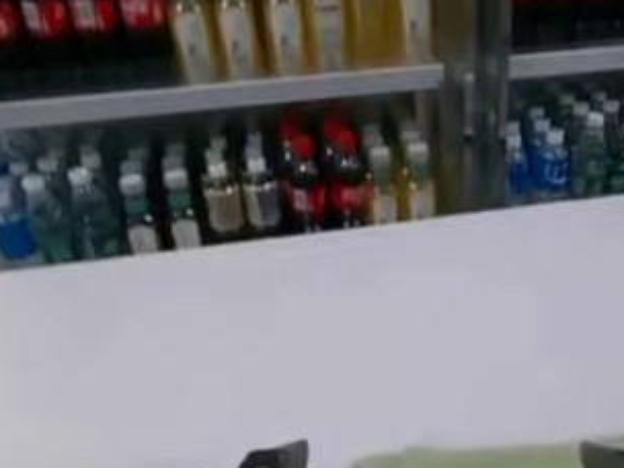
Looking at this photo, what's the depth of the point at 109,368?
Approx. 38.3 centimetres.
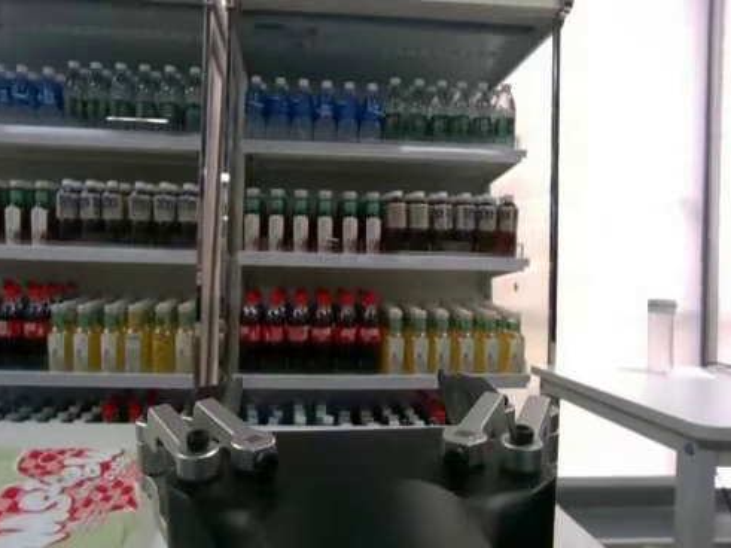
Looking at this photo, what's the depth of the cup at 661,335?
Approx. 131.5 centimetres.
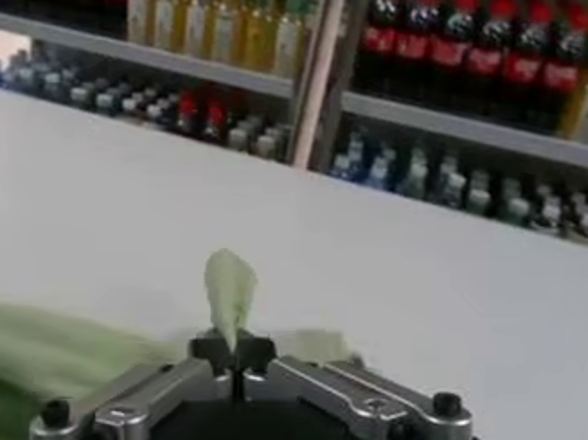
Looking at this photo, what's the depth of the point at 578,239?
Approx. 128.3 centimetres.
